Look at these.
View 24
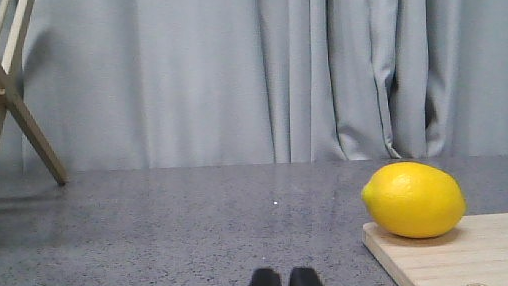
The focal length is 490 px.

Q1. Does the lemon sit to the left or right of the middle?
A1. right

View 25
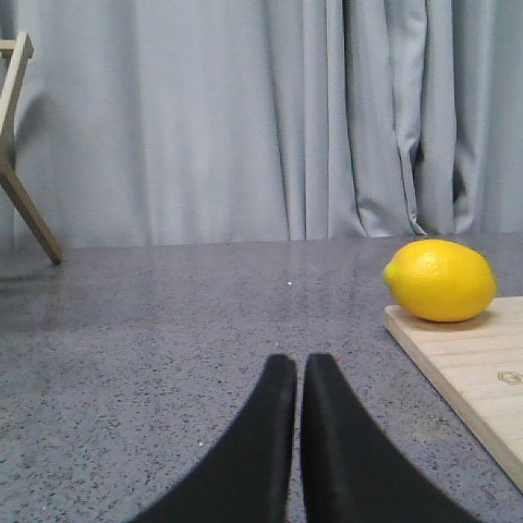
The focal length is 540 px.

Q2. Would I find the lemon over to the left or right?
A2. right

